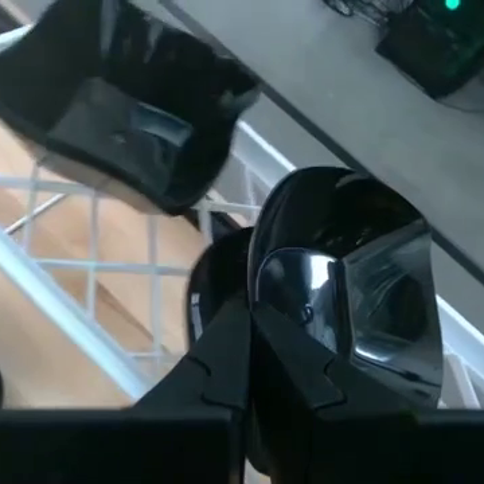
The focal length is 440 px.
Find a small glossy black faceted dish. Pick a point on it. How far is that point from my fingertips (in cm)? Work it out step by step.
Where the fingertips would meet: at (248, 318), depth ≈ 10.9 cm
Small glossy black faceted dish: at (108, 86), depth ≈ 19.9 cm
Ahead = object depth − fingertip depth = 19.9 − 10.9 = 9.0 cm
Right of the fingertips ≈ -5.5 cm
Down from the fingertips ≈ -9.0 cm
Straight-line distance = √(ahead² + right² + down²) = √(9.0² + (-5.5)² + (-9.0)²) = 13.9 cm
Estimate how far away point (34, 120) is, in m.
0.164
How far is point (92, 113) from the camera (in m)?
0.191
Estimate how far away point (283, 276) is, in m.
0.128
